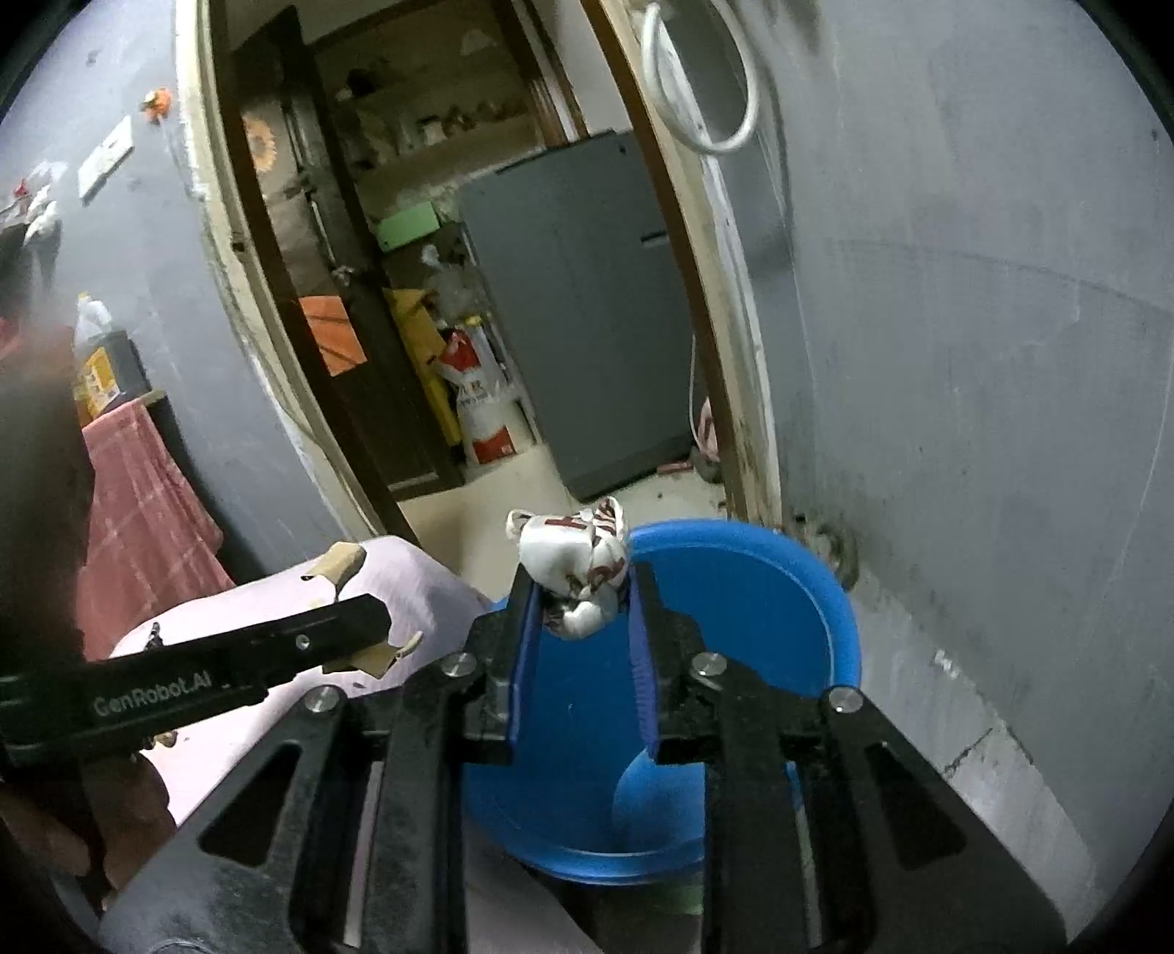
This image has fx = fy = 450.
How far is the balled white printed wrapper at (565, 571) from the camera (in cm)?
11.5
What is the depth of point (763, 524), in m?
0.853
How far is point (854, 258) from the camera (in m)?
0.471
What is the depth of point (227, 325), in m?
0.516
